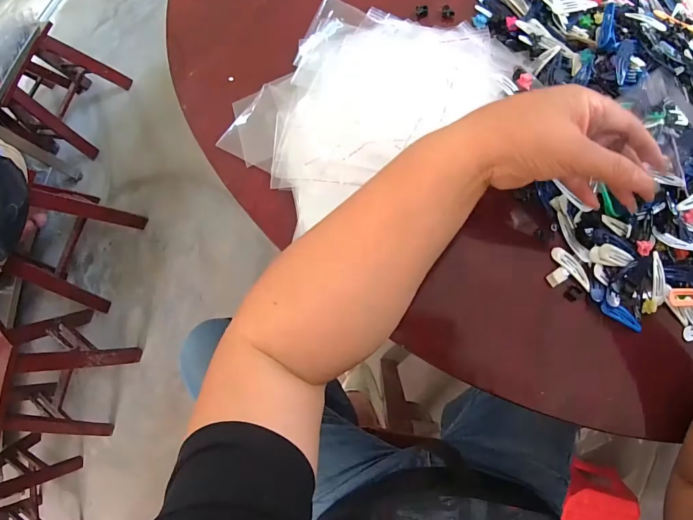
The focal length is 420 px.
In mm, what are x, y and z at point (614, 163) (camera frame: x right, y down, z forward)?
(157, -62, 206)

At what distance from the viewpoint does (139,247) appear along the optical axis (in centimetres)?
133.9

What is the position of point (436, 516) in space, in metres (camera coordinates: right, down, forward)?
(0.055, 0.167, 0.230)

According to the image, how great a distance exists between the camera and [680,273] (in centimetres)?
27.9

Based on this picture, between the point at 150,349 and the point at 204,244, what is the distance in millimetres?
392

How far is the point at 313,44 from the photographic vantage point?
35.4 cm

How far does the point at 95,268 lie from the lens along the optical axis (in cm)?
136.0

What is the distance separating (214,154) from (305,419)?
24.8 cm

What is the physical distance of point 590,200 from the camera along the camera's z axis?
0.863ft

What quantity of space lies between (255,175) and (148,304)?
1133 millimetres

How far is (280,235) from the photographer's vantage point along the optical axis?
0.35m

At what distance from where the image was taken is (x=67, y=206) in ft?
3.59

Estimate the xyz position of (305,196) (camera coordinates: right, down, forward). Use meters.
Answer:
(-0.034, -0.053, 0.340)

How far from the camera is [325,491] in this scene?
19.22 inches

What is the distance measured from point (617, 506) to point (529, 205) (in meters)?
0.88

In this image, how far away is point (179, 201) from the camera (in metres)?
1.36
